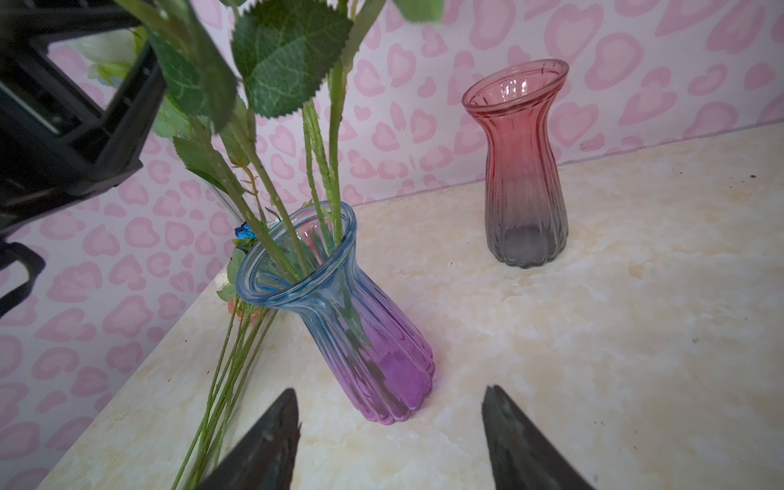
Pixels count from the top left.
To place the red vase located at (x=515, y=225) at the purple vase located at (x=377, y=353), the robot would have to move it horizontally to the left in the image.
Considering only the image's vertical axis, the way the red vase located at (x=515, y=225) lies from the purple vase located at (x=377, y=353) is up.
